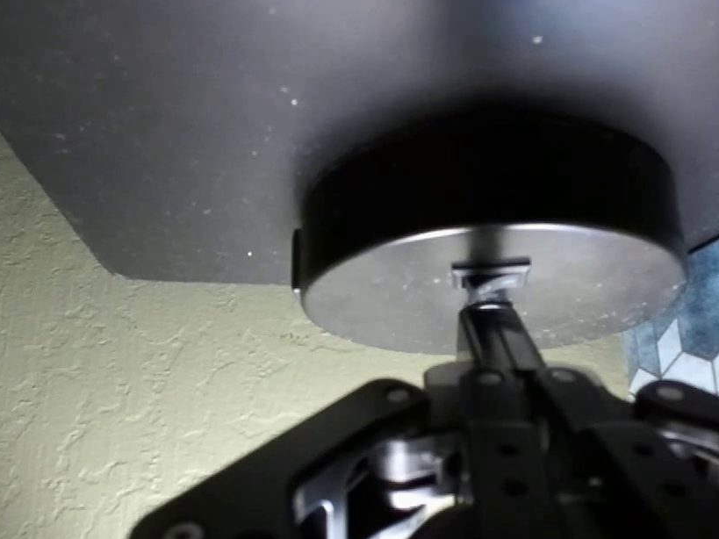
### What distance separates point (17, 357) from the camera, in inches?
13.9

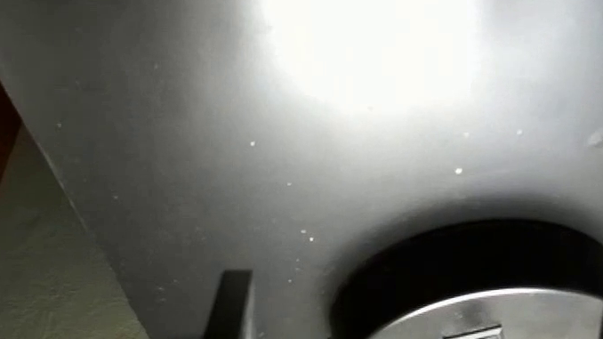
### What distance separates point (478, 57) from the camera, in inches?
7.2

